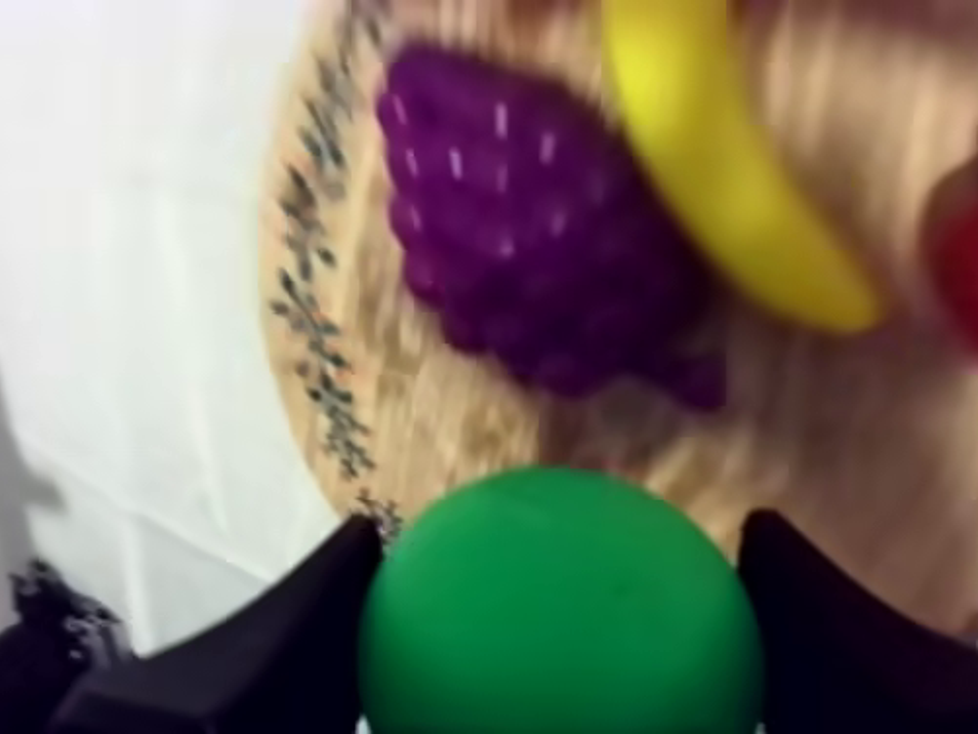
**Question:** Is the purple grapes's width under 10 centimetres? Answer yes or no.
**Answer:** Yes

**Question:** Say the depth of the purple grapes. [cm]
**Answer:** 18.0 centimetres

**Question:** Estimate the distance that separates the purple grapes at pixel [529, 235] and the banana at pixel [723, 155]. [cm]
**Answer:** 5.0 centimetres

